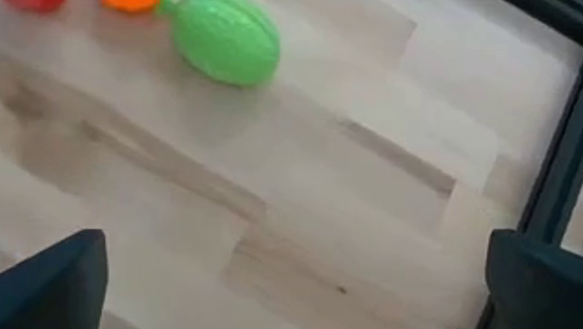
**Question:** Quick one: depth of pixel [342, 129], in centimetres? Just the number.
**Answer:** 38.4

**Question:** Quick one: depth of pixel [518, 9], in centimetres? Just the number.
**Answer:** 43.3

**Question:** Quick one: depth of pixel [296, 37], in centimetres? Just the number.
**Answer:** 39.4

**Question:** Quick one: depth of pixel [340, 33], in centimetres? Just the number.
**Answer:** 40.1

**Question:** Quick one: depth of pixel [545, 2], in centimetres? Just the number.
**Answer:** 42.2

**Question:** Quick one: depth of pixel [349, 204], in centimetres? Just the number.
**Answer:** 37.3

